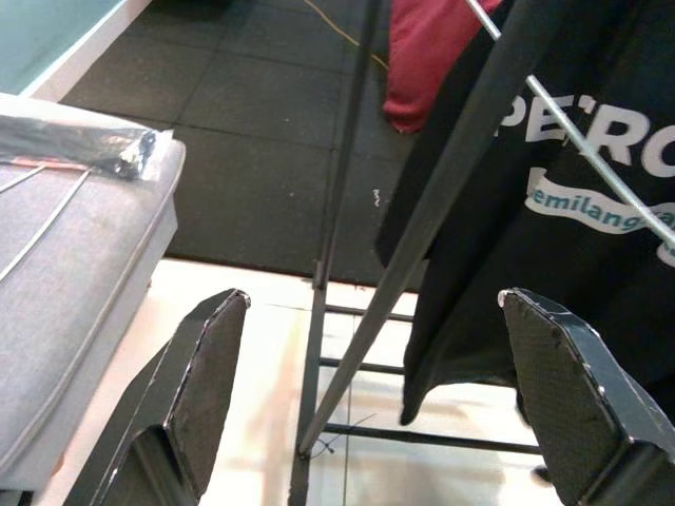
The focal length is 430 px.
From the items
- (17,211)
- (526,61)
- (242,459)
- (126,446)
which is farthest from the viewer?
(242,459)

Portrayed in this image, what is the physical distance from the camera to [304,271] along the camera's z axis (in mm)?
971

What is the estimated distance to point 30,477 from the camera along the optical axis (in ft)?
1.553

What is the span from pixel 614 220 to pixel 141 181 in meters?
0.554

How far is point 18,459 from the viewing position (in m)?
0.430

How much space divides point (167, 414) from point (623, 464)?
0.072 m

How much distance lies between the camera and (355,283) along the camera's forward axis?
0.976 meters

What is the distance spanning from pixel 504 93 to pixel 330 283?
79.9 centimetres

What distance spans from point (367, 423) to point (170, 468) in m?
0.785

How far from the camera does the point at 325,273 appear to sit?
30.28 inches

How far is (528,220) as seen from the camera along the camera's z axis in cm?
36.1

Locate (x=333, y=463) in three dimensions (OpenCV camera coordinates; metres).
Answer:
(-0.010, 0.370, 0.749)

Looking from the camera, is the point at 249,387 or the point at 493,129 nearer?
the point at 493,129

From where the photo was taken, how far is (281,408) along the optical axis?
0.790 m

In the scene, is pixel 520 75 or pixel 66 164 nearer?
pixel 520 75

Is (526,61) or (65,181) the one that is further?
(65,181)

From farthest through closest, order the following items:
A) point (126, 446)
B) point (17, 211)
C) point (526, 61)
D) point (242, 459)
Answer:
point (242, 459), point (17, 211), point (526, 61), point (126, 446)

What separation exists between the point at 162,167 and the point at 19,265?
0.752ft

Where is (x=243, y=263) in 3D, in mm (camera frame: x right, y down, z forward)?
(-216, 22, 959)

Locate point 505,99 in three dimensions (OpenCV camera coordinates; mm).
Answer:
(74, -69, 190)

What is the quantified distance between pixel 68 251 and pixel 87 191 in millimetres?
98

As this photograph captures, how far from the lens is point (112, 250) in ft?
1.719

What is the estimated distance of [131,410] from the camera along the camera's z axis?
6.9 cm
